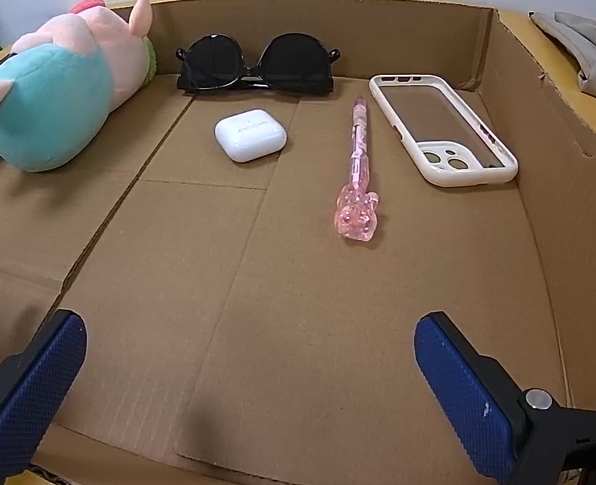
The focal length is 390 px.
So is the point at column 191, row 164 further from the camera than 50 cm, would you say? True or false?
False.
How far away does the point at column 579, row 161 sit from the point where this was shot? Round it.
16 cm.
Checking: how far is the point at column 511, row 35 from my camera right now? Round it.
23 cm.
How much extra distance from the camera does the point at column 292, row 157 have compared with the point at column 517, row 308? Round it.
8 cm.
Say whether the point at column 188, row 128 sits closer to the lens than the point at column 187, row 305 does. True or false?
False.
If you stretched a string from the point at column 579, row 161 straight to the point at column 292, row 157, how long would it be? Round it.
18 cm.
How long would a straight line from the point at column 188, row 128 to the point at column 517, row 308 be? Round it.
26 cm.
